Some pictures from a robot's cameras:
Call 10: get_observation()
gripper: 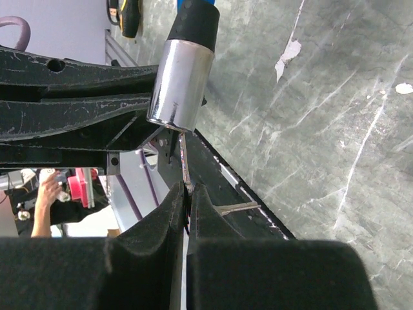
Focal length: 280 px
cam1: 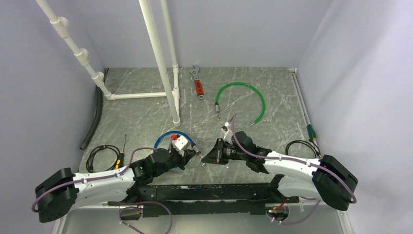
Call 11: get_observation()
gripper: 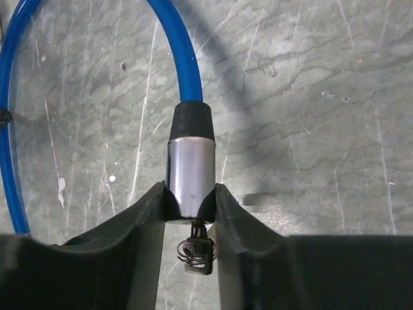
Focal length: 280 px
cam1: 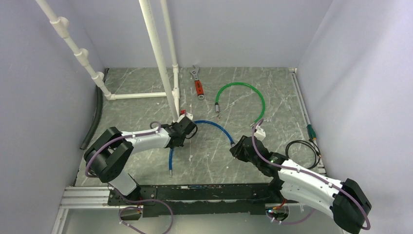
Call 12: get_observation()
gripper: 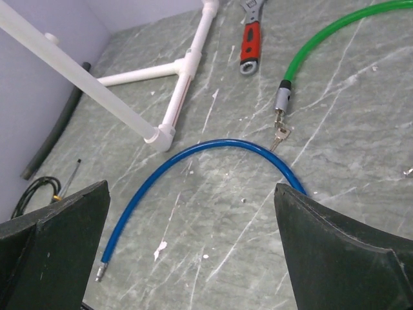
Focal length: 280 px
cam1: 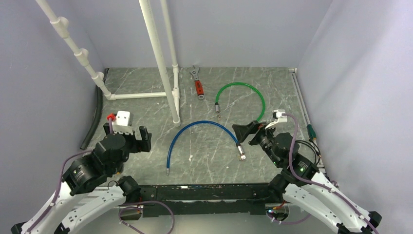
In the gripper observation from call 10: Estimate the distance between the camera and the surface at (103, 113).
That's 5.9 inches.
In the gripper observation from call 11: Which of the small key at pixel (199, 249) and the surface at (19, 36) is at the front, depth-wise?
The small key at pixel (199, 249) is closest.
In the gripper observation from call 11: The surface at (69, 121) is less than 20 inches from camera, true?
Yes
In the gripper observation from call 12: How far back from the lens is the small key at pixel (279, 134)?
Depth: 16.7 inches.
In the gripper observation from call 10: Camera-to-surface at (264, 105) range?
The depth is 9.2 inches.
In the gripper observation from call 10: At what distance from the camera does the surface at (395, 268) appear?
Around 6.4 inches.
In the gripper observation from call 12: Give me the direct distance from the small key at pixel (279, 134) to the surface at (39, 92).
roughly 26.9 inches
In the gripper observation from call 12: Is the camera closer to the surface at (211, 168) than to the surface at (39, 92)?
Yes
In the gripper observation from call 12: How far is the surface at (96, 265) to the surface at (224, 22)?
My estimate is 22.2 inches.
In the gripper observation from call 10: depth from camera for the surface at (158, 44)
15.6 inches, roughly.
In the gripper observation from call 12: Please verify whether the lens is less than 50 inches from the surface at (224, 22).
Yes
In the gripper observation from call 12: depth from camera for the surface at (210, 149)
Depth: 18.9 inches.
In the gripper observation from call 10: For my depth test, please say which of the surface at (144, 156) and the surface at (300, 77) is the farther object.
The surface at (144, 156), I'd say.
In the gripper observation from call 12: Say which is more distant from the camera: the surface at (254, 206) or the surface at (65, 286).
I'd go with the surface at (254, 206).
